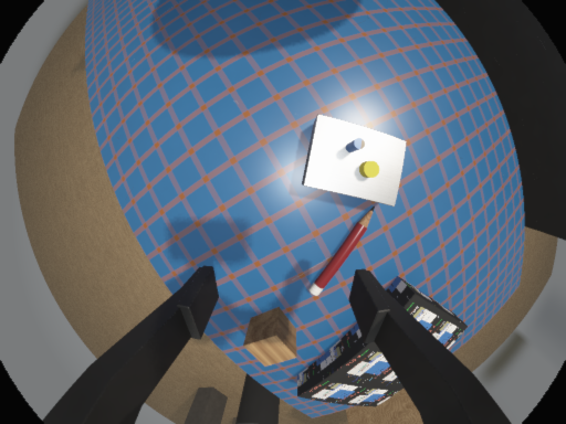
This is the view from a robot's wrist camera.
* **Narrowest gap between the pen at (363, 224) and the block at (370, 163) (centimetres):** 0.4 centimeters
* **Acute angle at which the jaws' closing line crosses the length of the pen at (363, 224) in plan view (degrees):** 59 degrees
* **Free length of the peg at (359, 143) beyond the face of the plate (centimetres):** 1.9 centimeters
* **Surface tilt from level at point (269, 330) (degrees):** 90 degrees
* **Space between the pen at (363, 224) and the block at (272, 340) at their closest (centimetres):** 3.7 centimeters
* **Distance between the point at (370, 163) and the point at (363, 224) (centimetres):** 5.6 centimeters
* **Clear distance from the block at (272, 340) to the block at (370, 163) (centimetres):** 12.0 centimeters
